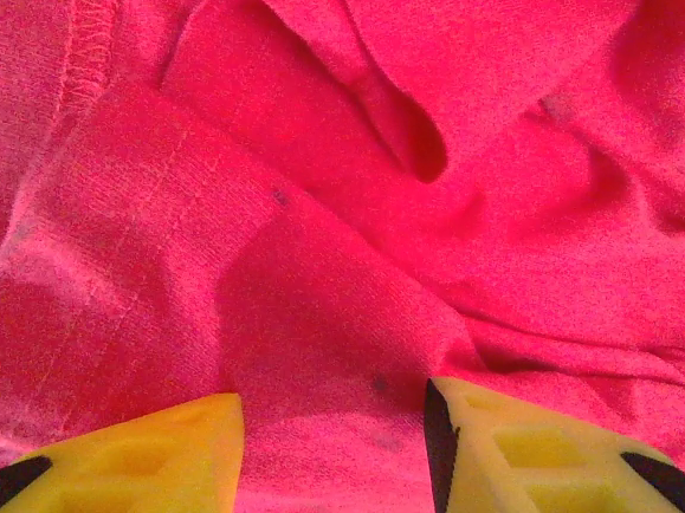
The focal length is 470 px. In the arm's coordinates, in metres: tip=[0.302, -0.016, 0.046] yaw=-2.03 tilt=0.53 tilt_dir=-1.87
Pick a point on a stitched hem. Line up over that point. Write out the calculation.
Stitched hem: pixel (90, 17)
Spot straight below the gripper: (326, 394)
Gap right in the picture ≈ -0.029 m
Gap up in the picture ≈ 0.074 m
Picture right, in the arm's axes = (cos(yaw), sin(yaw)) = (cos(-2.03), sin(-2.03)) = (-0.443, -0.896)
Picture up, in the arm's axes = (-sin(yaw), cos(yaw)) = (0.896, -0.443)
Move = gap right × picture right + gap up × picture up = -0.029 × (-0.443, -0.896) + 0.074 × (0.896, -0.443) = (0.079, -0.007) m
Target = tip + move = (0.302, -0.016) + (0.079, -0.007) = (0.381, -0.023) m
Distance to move = √(0.079² + (-0.007)²) = 0.079 m
Lined up already (within 0.02 m)? 0.079 ≥ 0.02, so no
